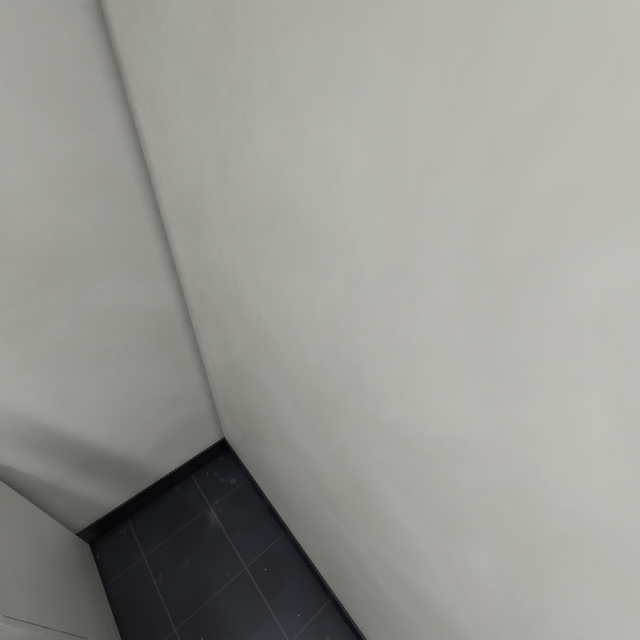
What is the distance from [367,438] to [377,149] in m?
0.428

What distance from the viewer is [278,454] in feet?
3.487

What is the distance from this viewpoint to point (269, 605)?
1.363 meters

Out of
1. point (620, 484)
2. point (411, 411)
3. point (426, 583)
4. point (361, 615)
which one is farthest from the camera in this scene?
point (361, 615)

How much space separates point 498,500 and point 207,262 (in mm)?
701

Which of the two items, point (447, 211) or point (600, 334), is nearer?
point (600, 334)

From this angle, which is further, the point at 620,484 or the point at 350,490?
the point at 350,490

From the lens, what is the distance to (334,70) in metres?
0.316

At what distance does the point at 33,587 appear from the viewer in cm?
90.9

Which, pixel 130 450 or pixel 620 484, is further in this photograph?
pixel 130 450

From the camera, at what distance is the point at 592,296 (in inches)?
9.22

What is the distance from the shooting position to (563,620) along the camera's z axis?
1.292ft

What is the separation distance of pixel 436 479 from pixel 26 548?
3.839 ft

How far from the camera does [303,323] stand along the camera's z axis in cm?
57.2

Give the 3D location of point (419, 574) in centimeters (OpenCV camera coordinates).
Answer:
(18.0, 46.1, 64.2)

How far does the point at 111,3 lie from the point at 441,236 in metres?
0.736

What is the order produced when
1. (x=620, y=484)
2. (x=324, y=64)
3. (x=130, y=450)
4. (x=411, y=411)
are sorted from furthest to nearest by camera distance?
(x=130, y=450)
(x=411, y=411)
(x=324, y=64)
(x=620, y=484)

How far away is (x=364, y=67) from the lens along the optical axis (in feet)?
0.956

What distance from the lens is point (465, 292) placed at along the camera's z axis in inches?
12.17

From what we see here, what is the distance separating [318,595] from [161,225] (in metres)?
1.468

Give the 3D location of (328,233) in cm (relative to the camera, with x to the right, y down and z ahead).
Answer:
(1.0, -10.3, 42.2)

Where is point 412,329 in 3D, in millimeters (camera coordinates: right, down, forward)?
(100, 10, 381)

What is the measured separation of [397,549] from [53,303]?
0.963 m
